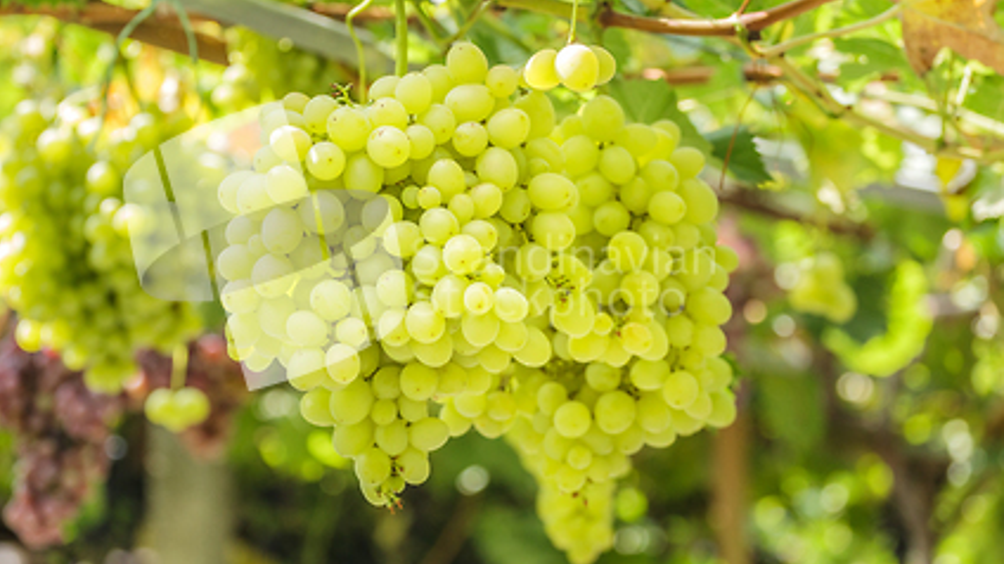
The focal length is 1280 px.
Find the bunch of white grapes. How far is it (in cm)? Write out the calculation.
Location: (481, 276)
Edges: (221, 186), (728, 366)
Size in the image = √((728 - 221)² + (366 - 186)²) = 538 px
Real size ≈ 22.9 cm
Depth = focal length · real size / size in the image = 1280 · 22.9 / 538 = 54.5 cm
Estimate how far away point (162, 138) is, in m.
0.793
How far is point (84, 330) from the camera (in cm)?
79.0
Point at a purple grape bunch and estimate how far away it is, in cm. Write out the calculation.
Location: (50, 439)
Edges: (39, 351), (60, 541)
Size in the image = √((60 - 39)² + (541 - 351)²) = 191 px
Real size ≈ 14.8 cm
Depth = focal length · real size / size in the image = 1280 · 14.8 / 191 = 99.2 cm
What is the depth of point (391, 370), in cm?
54.8
